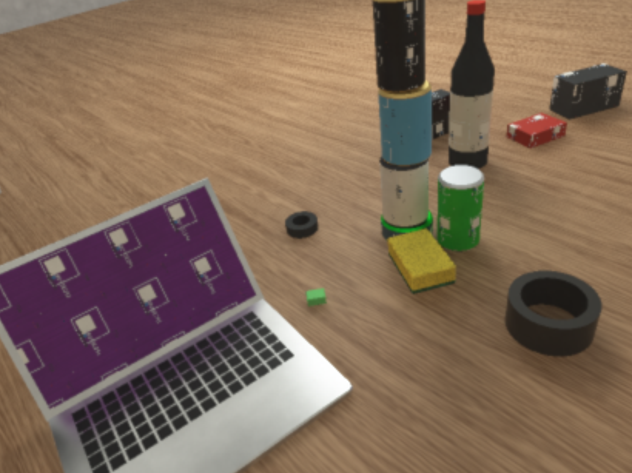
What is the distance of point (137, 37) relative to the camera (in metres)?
2.383

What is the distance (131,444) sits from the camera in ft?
1.886

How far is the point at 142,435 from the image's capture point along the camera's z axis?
58.2 cm

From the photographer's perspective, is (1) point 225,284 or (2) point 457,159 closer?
(1) point 225,284

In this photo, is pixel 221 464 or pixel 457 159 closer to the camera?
pixel 221 464

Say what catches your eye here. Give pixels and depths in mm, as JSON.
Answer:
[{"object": "sponge", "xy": [421, 261], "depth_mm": 741}, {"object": "can", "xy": [406, 127], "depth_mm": 706}, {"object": "bottle", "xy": [470, 94], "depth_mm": 911}]

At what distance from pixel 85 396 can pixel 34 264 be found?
0.180m

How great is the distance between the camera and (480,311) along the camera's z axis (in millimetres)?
691

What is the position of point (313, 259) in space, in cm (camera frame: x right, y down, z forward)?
(-0.4, 3.8, 83.0)

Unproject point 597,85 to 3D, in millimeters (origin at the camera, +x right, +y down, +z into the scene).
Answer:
(601, -323, 1091)

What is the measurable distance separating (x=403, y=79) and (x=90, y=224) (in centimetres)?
69.5

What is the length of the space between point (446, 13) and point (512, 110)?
0.993 meters

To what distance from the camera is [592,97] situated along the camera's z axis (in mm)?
1105

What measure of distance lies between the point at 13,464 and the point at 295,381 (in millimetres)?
344

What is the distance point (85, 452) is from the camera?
57.3 centimetres

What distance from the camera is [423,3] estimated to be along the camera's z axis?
0.631 metres

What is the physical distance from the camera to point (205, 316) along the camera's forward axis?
710mm
